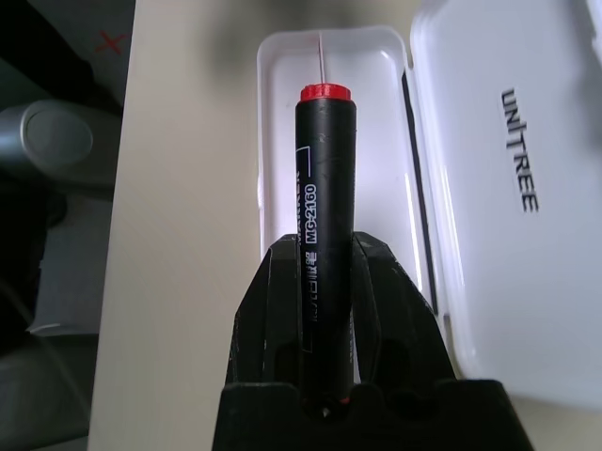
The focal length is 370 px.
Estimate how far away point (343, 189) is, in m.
0.109
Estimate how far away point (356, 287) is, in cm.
10.4
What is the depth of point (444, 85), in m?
0.192
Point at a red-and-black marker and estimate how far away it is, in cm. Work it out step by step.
Pixel: (326, 107)
Endpoints: (298, 241), (351, 241)
Size in pixels = 351 - 298 = 53 px
True size ~ 1.6 cm
Depth = focal length * true size / size in pixels = 370 * 1.6 / 53 = 11.2 cm
